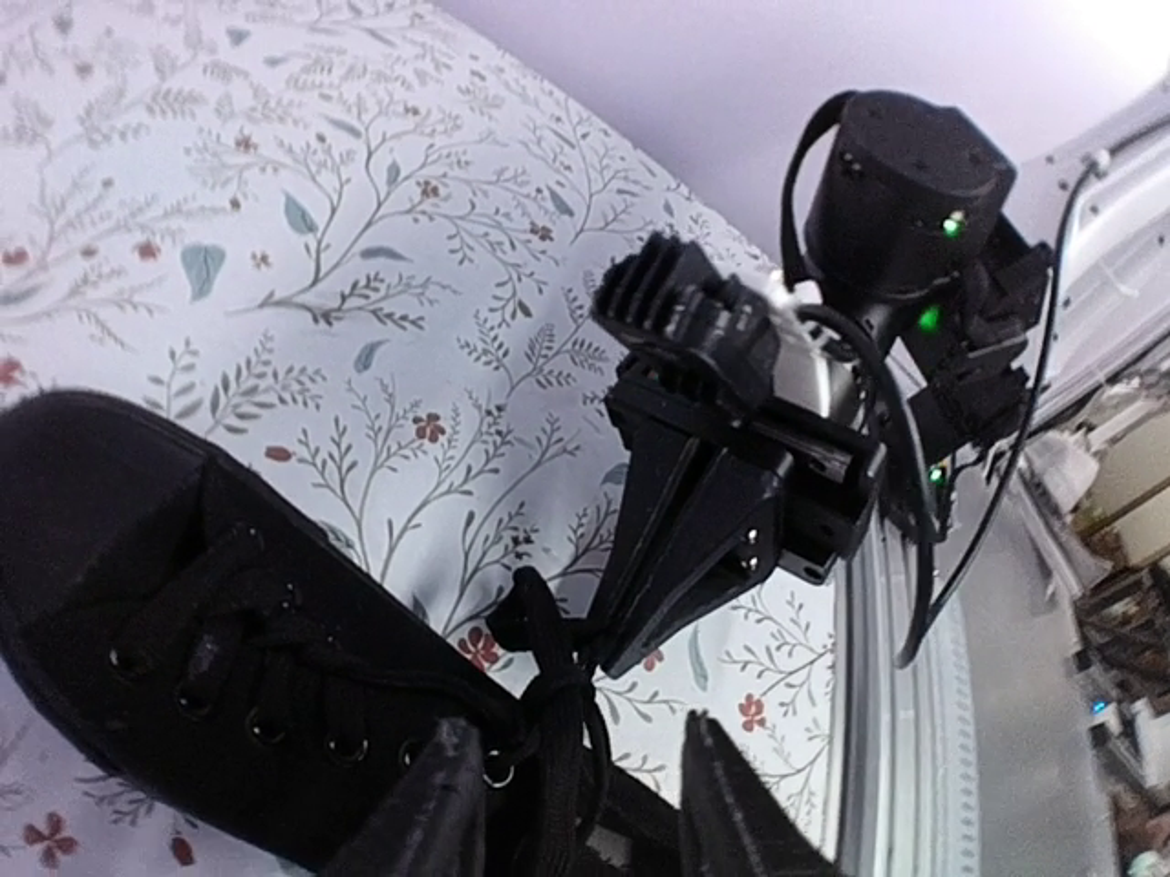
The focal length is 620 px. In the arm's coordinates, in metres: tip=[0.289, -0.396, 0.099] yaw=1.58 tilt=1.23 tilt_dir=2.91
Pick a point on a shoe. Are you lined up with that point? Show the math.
Shoe: pixel (189, 629)
Where the gripper would land if lowered vertically: (397, 790)
Error right in the image ≈ -0.066 m
Error up in the image ≈ 0.018 m
Image right, in the arm's axes = (cos(yaw), sin(yaw)) = (cos(1.58), sin(1.58)) = (-0.009, 1.000)
Image up, in the arm's axes = (-sin(yaw), cos(yaw)) = (-1.000, -0.009)
Move = error right * image right + error up * image up = -0.066 * (-0.009, 1.000) + 0.018 * (-1.000, -0.009) = (-0.017, -0.066) m
New position = tip + move = (0.289, -0.396) + (-0.017, -0.066) = (0.272, -0.462) m
Distance to move = sqrt((-0.017)^2 + (-0.066)^2) = 0.068 m
Lined up (within 0.02 m)? 0.068 >= 0.02, so no
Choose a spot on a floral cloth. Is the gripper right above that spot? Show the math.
Floral cloth: pixel (315, 229)
Where the gripper would land if lowered vertically: (397, 790)
Error right in the image ≈ -0.084 m
Error up in the image ≈ 0.218 m
Image right, in the arm's axes = (cos(yaw), sin(yaw)) = (cos(1.58), sin(1.58)) = (-0.009, 1.000)
Image up, in the arm's axes = (-sin(yaw), cos(yaw)) = (-1.000, -0.009)
Move = error right * image right + error up * image up = -0.084 * (-0.009, 1.000) + 0.218 * (-1.000, -0.009) = (-0.217, -0.086) m
New position = tip + move = (0.289, -0.396) + (-0.217, -0.086) = (0.072, -0.482) m
Distance to move = sqrt((-0.217)^2 + (-0.086)^2) = 0.233 m
Lined up (within 0.02 m)? 0.233 >= 0.02, so no
